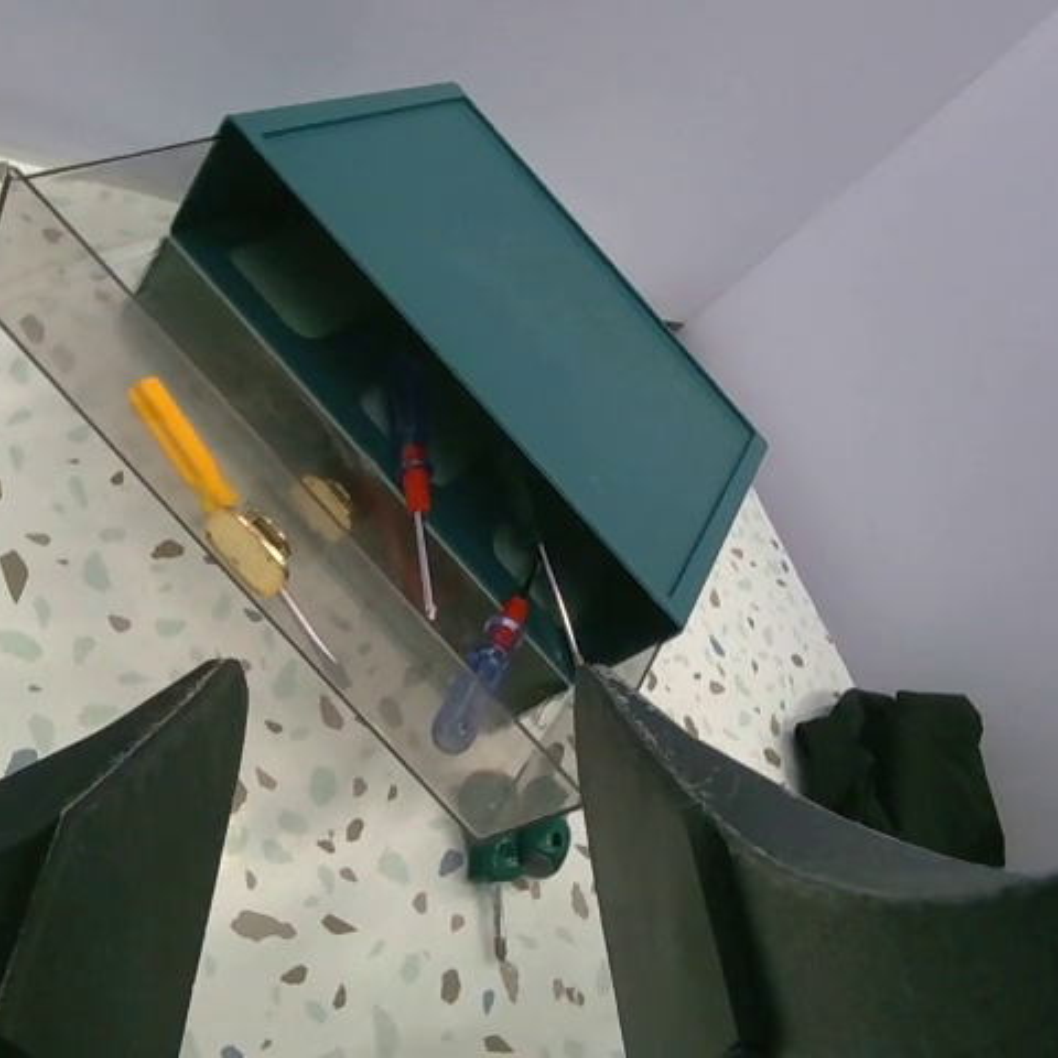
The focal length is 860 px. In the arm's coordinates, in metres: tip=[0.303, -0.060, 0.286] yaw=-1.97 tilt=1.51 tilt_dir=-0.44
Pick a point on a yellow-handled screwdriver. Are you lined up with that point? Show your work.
Yellow-handled screwdriver: at (184, 441)
Going straight down, the gripper lands at: (23, 961)
Error right in the image ≈ -0.014 m, ignoring height (the point only appears right of the landing spot because of the viewpoint)
Error up in the image ≈ 0.172 m
Image right, in the arm's axes = (cos(yaw), sin(yaw)) = (cos(-1.97), sin(-1.97)) = (-0.389, -0.921)
Image up, in the arm's axes = (-sin(yaw), cos(yaw)) = (0.921, -0.389)
Move = error right × image right + error up × image up = -0.014 × (-0.389, -0.921) + 0.172 × (0.921, -0.389) = (0.164, -0.054) m
New position = tip + move = (0.303, -0.060) + (0.164, -0.054) = (0.467, -0.114) m
Distance to move = √(0.164² + (-0.054)²) = 0.173 m
Lined up (within 0.02 m)? 0.173 ≥ 0.02, so no
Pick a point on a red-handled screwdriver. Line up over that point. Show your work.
Red-handled screwdriver: at (417, 481)
Going straight down, the gripper lands at: (23, 961)
Error right in the image ≈ 0.108 m
Error up in the image ≈ 0.222 m
Image right, in the arm's axes = (cos(yaw), sin(yaw)) = (cos(-1.97), sin(-1.97)) = (-0.389, -0.921)
Image up, in the arm's axes = (-sin(yaw), cos(yaw)) = (0.921, -0.389)
Move = error right × image right + error up × image up = 0.108 × (-0.389, -0.921) + 0.222 × (0.921, -0.389) = (0.162, -0.186) m
New position = tip + move = (0.303, -0.060) + (0.162, -0.186) = (0.465, -0.246) m
Distance to move = √(0.162² + (-0.186)²) = 0.247 m
Lined up to begin with (within 0.02 m)? 0.247 ≥ 0.02, so no
